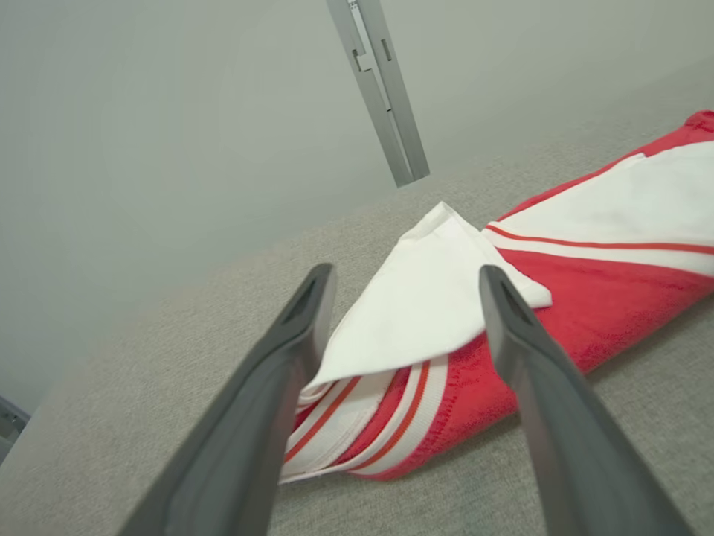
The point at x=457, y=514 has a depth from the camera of 5.7 in.
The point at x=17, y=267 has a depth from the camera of 27.3 in.
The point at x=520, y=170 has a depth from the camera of 12.9 in.
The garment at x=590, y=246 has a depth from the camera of 6.8 in.
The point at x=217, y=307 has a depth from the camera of 14.0 in.
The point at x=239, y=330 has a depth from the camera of 12.0 in.
